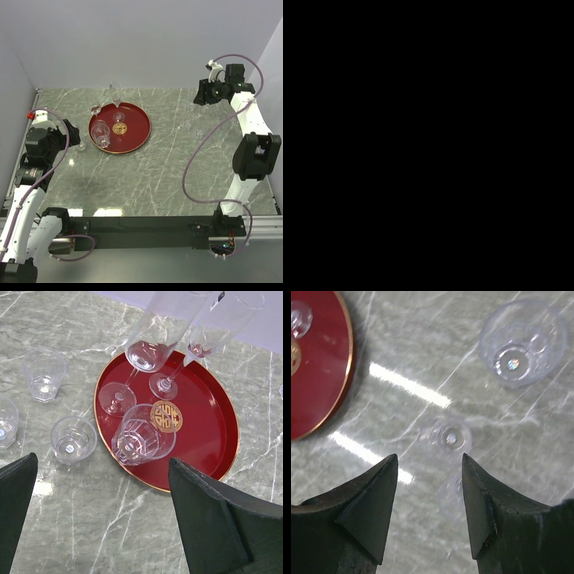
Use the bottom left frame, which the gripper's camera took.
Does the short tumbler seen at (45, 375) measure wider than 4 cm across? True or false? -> True
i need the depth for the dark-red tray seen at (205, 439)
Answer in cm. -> Looks like 46.3 cm.
